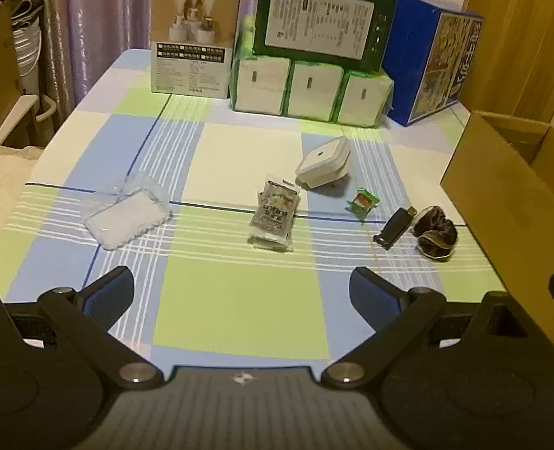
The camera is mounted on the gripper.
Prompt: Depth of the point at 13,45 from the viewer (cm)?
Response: Close to 91.6 cm.

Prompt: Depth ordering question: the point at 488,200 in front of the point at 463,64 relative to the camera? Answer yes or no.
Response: Yes.

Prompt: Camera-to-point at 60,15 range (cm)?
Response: Estimated at 111.0 cm.

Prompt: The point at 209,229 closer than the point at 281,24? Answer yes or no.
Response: Yes.

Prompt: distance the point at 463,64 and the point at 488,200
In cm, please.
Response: Close to 41.1 cm.

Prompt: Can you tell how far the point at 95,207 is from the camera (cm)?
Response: Depth: 35.4 cm.

